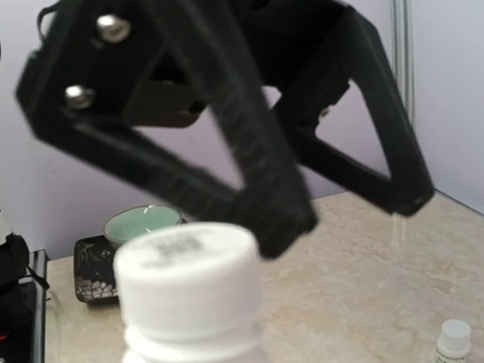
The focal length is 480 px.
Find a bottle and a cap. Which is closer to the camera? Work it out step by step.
Bottle: pixel (453, 345), depth ≈ 41.0 cm
Cap: pixel (188, 278), depth ≈ 7.3 cm
Comparison: 7.3 < 41.0
Closer to the camera: cap
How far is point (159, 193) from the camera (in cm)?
11.4
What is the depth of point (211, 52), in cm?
9.8
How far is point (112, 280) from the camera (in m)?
0.685
